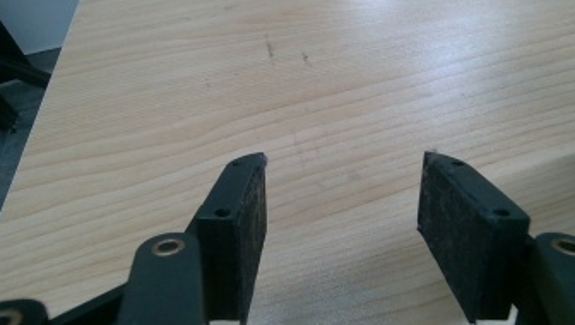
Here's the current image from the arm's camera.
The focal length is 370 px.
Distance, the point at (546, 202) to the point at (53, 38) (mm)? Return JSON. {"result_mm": 1617}
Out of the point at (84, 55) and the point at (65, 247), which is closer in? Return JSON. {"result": "point at (65, 247)"}
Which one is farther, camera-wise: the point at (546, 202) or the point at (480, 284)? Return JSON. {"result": "point at (546, 202)"}
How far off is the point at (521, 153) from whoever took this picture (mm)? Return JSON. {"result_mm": 166}
